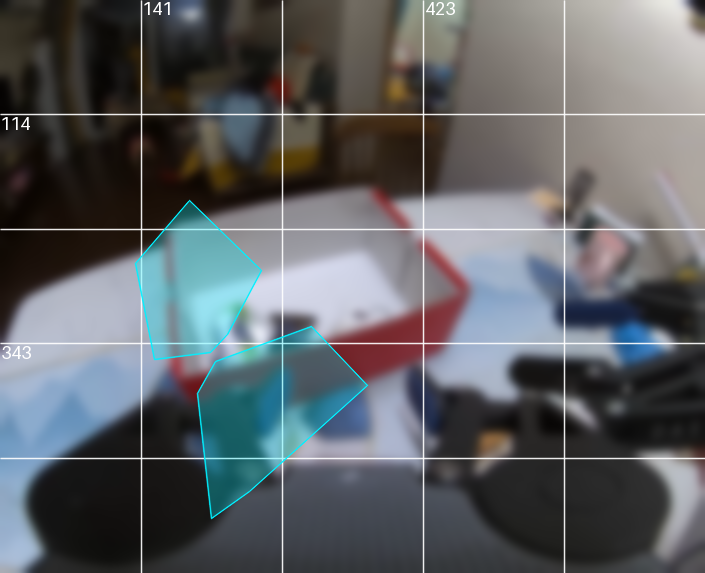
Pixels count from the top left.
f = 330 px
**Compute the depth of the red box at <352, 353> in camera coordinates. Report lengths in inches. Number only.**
11.3

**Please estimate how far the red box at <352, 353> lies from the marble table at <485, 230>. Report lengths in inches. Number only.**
17.2

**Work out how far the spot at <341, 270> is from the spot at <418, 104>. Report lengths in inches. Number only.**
127.9

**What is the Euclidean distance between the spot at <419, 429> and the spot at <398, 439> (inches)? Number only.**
0.9

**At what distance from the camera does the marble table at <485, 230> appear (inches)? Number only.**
23.3

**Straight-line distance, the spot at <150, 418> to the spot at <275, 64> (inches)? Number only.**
106.6

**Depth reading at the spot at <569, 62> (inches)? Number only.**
22.2

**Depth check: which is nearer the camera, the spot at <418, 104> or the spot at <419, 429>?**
spot at <419, 429>

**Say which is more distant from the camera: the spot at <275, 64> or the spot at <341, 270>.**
spot at <275, 64>

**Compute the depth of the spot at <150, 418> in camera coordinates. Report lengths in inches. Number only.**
3.0

